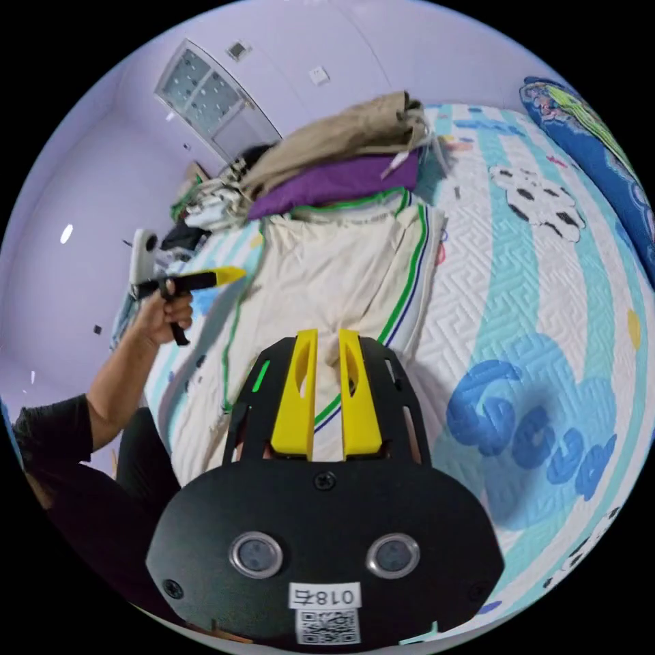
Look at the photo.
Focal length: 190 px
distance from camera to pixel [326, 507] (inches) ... 1.5
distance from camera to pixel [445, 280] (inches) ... 7.3
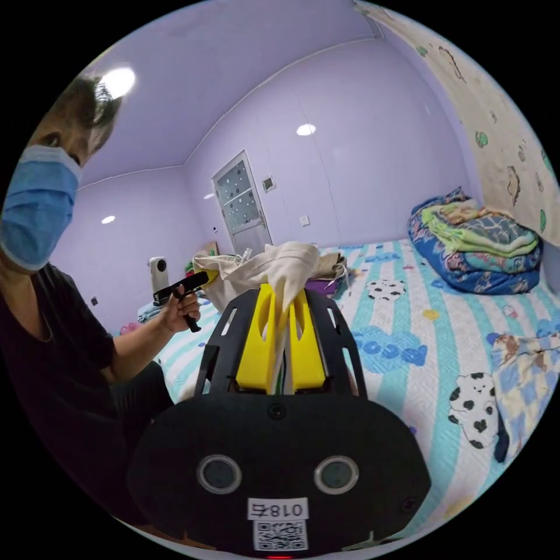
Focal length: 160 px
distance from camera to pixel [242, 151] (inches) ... 60.5
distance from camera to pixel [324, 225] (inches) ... 57.1
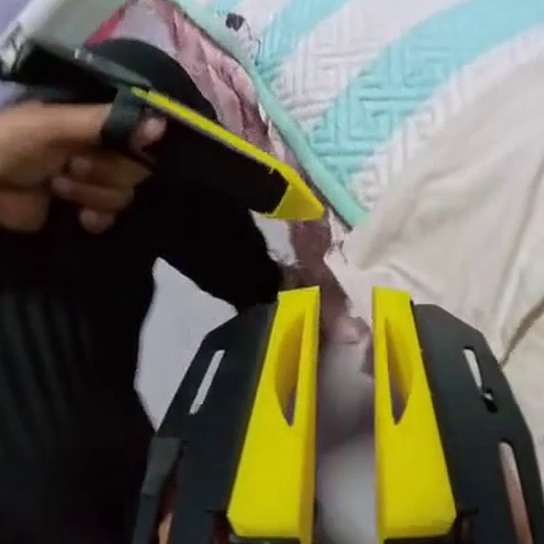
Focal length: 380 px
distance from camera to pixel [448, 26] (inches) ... 8.8
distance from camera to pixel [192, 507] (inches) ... 2.4
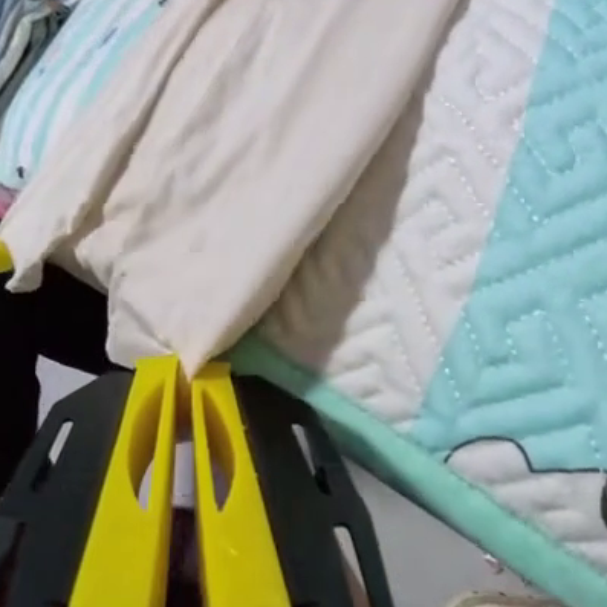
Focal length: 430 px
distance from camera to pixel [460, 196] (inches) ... 5.0
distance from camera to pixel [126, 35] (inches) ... 14.2
